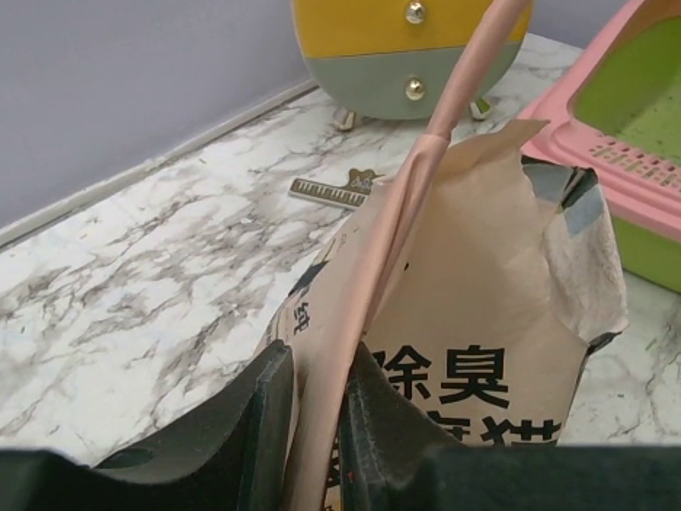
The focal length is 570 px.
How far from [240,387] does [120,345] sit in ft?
1.27

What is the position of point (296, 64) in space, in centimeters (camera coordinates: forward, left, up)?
(74.5, 5.7, 24.5)

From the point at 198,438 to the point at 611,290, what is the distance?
0.17m

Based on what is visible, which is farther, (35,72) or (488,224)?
(35,72)

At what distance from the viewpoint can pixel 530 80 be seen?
705 mm

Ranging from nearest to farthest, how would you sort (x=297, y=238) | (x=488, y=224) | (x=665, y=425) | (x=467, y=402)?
(x=488, y=224) < (x=467, y=402) < (x=665, y=425) < (x=297, y=238)

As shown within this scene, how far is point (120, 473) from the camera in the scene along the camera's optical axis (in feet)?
0.20

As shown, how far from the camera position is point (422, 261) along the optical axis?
16.3 cm

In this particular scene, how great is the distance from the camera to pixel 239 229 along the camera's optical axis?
548 millimetres

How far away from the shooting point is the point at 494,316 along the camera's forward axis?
17.2 cm

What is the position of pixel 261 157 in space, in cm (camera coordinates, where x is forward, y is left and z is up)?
(63.3, 8.7, 10.7)

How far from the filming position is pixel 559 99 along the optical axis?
47.0 cm

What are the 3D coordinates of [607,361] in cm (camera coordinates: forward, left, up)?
(40.4, -19.2, -7.6)

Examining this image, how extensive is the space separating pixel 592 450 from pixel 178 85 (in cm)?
67.7

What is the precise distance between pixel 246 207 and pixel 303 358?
0.45 metres

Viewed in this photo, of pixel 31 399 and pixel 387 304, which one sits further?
pixel 31 399

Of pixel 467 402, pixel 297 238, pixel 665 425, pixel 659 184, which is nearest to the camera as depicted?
pixel 467 402

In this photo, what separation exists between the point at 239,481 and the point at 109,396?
1.268 feet

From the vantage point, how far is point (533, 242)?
0.17 meters

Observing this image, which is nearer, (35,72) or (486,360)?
(486,360)

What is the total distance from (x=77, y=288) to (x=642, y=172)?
0.47 m

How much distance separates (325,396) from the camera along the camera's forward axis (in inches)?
4.47

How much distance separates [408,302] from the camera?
0.17 metres
